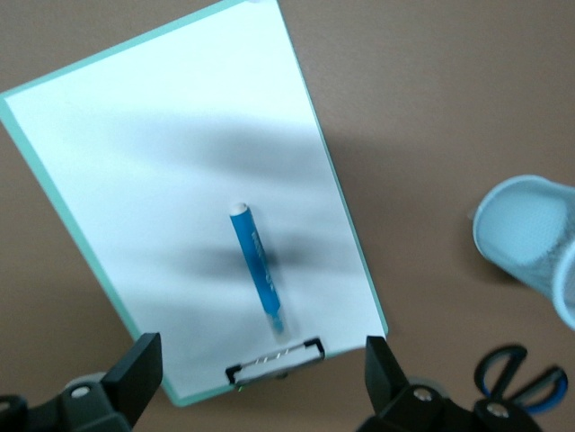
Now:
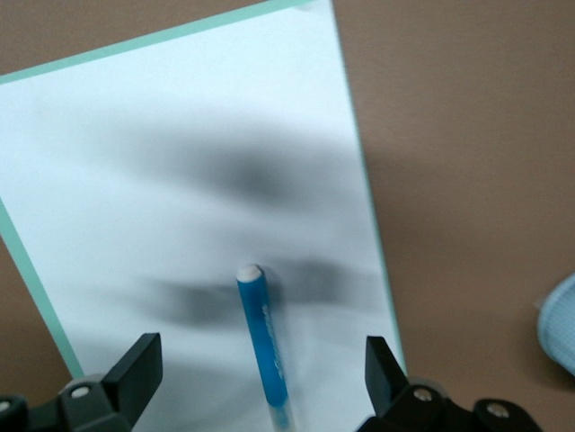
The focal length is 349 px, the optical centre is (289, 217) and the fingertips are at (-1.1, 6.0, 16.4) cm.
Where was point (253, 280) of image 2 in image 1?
[242, 212]
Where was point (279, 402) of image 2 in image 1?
[274, 309]
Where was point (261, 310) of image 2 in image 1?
[251, 236]
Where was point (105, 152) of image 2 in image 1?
[123, 143]
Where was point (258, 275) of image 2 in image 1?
[245, 210]
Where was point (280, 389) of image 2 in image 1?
[273, 298]
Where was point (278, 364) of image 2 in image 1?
[268, 278]
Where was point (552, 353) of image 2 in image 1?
[486, 253]
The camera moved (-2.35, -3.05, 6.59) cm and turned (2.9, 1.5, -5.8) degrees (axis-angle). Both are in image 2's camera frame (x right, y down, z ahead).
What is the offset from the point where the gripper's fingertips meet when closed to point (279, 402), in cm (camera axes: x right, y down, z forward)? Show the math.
Match in image 1: (274, 309)
Lens distortion: small
Without the rotation = (274, 309) rotated by (-2.9, -1.5, 5.8) degrees = (254, 326)
Parallax in y = 326 − 402 = -76 px
Pixels from centre = 326 − 217 = 109 px
Depth = (focal length × move down − pixels from centre × move ahead) ÷ parallax = (349 × (-3.05) − 109 × 6.59) ÷ (-76) = (-1064.45 − 718.31) ÷ (-76) = -1782.76 ÷ (-76) = 23.5 cm
Right of the camera = (x − centre x) × depth ÷ focal length = (279 − 289) × 23.5 ÷ 349 = -0.7 cm
Down from the camera = (y − centre y) × depth ÷ focal length = (402 − 217) × 23.5 ÷ 349 = 12.5 cm
From the fingertips = (right, down, depth) − fingertips = (-0.7, 12.5, 23.5) − (-1.1, 6.0, 16.4) = (0.4, 6.5, 7.1) cm
Between the fingers? no
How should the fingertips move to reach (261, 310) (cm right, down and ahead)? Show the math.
Match in image 1: (251, 236)
Lens distortion: small
Without the rotation = (251, 236) rotated by (-2.9, -1.5, 5.8) degrees = (239, 249)
Parallax in y = 249 − 310 = -61 px
Pixels from centre = 249 − 217 = 32 px
Depth = (focal length × move down − pixels from centre × move ahead) ÷ parallax = (349 × (-3.05) − 32 × 6.59) ÷ (-61) = (-1064.45 − 210.88) ÷ (-61) = -1275.33 ÷ (-61) = 20.9 cm
Right of the camera = (x − centre x) × depth ÷ focal length = (261 − 289) × 20.9 ÷ 349 = -1.7 cm
Down from the camera = (y − centre y) × depth ÷ focal length = (310 − 217) × 20.9 ÷ 349 = 5.6 cm
From the fingertips = (right, down, depth) − fingertips = (-1.7, 5.6, 20.9) − (-1.1, 6.0, 16.4) = (-0.6, -0.4, 4.5) cm
Between the fingers? no
